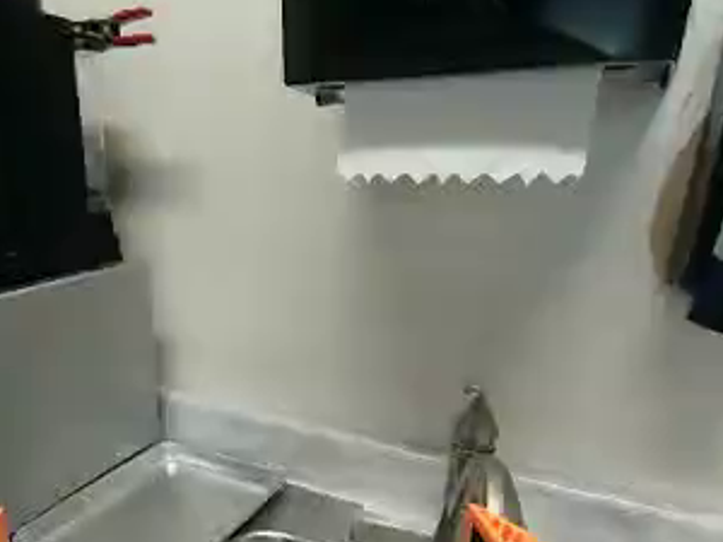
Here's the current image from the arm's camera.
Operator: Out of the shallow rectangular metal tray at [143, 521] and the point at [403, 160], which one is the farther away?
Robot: the shallow rectangular metal tray at [143, 521]
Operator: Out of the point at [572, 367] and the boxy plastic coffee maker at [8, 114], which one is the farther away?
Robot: the point at [572, 367]
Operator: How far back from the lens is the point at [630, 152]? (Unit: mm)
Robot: 677 millimetres
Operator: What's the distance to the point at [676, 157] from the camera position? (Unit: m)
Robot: 0.665 metres
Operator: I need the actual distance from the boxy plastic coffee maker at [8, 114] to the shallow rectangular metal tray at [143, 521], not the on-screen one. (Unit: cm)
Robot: 51.7 centimetres
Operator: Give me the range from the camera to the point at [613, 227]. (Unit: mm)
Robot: 689 millimetres
